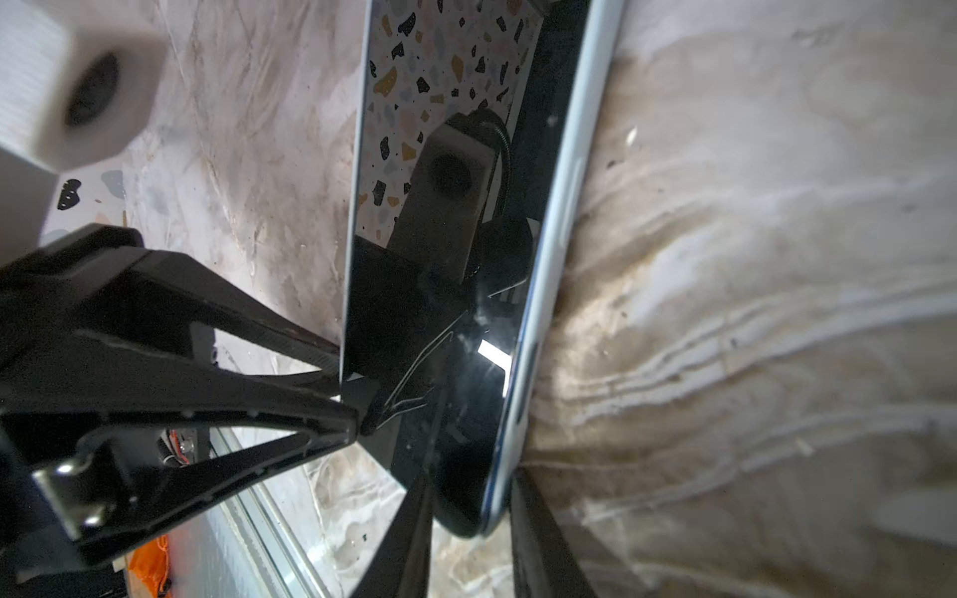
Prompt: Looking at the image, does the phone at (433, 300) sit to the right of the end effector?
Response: no

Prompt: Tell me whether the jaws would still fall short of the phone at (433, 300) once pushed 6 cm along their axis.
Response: no

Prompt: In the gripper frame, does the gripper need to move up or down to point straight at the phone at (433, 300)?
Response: up

